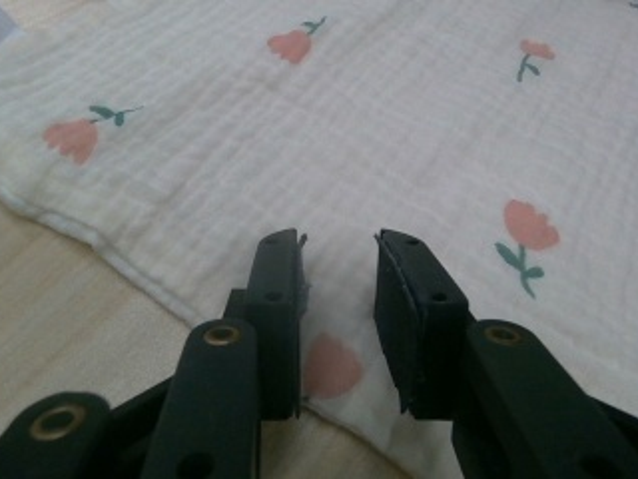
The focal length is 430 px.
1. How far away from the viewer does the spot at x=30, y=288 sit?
approximately 10.6 centimetres
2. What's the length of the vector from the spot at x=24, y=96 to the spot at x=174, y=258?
approximately 7.6 centimetres
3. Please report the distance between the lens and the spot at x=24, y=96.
approximately 13.2 centimetres
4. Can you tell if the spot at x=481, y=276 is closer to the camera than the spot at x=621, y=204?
yes
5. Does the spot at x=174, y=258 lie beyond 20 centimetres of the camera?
no
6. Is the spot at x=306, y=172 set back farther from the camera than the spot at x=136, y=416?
yes
